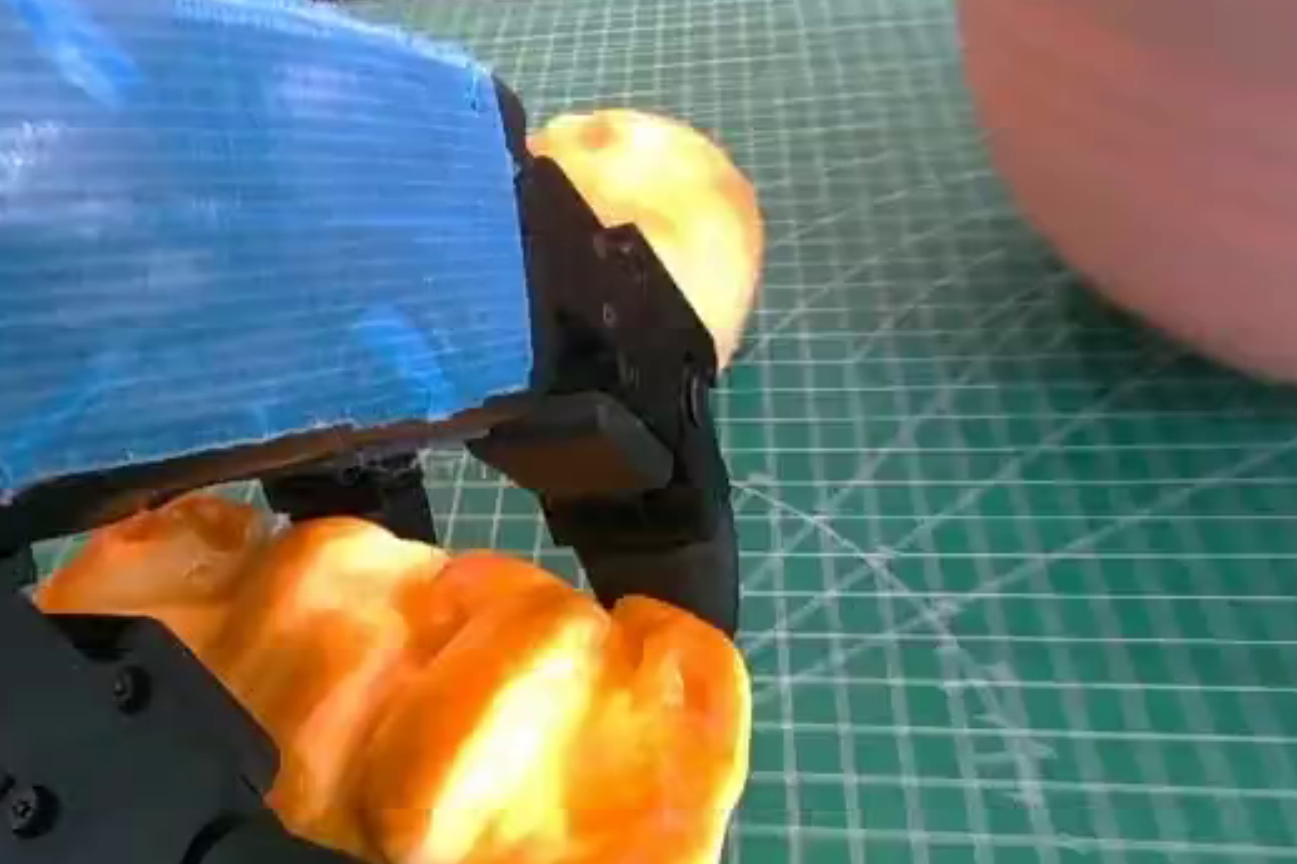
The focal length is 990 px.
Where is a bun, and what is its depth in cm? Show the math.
Pixel: (672, 204)
Edges: (593, 112), (754, 294)
Size in pixels = √((754 − 593)² + (294 − 112)²) = 243 px
Actual size ≈ 5.4 cm
Distance = focal length × actual size ÷ size in pixels = 990 × 5.4 ÷ 243 = 22.0 cm
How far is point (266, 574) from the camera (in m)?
0.12
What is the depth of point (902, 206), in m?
0.27
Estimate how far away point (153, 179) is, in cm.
6.0
